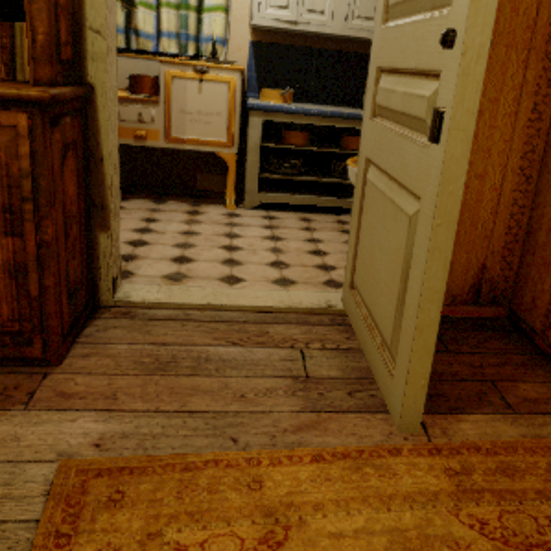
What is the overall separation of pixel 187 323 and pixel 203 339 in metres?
0.18

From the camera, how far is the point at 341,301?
114 inches

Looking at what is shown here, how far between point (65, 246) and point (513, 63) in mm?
2002

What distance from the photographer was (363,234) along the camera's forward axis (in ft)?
8.19

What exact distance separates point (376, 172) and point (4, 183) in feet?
4.43

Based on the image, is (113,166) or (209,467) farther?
(113,166)

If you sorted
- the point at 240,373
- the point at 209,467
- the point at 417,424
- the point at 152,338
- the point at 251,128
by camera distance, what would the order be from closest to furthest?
the point at 209,467 < the point at 417,424 < the point at 240,373 < the point at 152,338 < the point at 251,128

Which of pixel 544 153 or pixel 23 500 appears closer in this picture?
pixel 23 500

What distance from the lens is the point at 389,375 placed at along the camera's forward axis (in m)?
2.00

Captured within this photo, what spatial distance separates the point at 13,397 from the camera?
2.01 meters

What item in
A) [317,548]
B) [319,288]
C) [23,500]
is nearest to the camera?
[317,548]

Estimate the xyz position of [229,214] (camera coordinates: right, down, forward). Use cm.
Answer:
(-33, -46, 451)

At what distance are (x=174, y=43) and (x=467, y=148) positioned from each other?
378 cm

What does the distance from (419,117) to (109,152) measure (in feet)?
4.41

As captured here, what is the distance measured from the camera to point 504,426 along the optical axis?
1991 millimetres

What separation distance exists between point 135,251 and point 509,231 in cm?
208

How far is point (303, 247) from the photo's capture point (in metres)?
3.85

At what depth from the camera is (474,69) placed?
150cm

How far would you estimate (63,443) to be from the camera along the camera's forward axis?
1792mm

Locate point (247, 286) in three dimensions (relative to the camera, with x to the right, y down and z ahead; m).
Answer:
(-0.13, 0.06, 3.11)

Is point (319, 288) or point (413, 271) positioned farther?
point (319, 288)

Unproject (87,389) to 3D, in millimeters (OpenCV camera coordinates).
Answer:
(-631, 392, 2076)

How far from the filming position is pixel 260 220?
443cm
